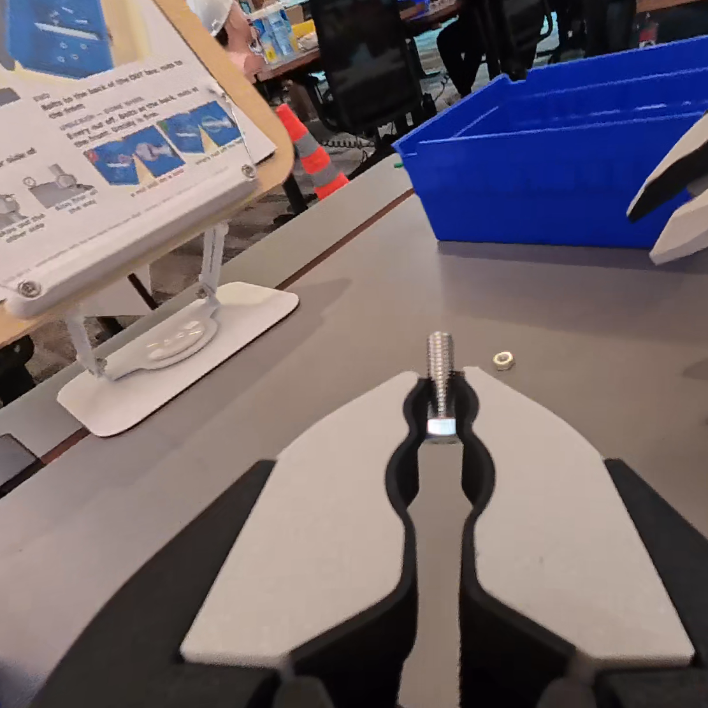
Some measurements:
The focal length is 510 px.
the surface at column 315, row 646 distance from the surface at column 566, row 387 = 0.282 m
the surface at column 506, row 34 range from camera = 3.358 m
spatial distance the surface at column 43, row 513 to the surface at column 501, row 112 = 0.597 m
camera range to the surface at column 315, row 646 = 0.062 m
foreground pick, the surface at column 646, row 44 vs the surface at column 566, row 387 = The surface at column 566, row 387
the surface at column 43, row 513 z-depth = 0.414 m
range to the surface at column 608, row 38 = 1.914 m
